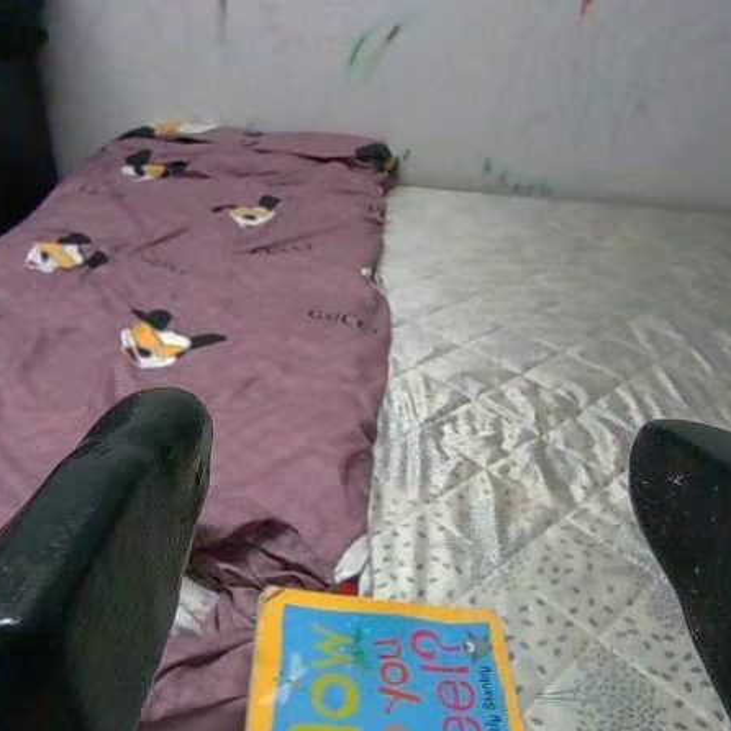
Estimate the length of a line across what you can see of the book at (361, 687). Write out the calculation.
True span ≈ 18.3 cm
Opposite edges: (251, 687), (513, 687)
Span in pixels = 513 - 251 = 262 px
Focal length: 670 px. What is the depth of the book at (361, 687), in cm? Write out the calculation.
Distance from the camera = focal length · true span / span in pixels = 670 · 18.3 / 262 = 46.8 cm
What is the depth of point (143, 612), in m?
0.076
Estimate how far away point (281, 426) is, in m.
0.671
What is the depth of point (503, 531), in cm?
61.4
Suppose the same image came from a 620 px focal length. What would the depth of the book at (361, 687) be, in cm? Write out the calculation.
Distance from the camera = focal length · true span / span in pixels = 620 · 18.3 / 262 = 43.3 cm
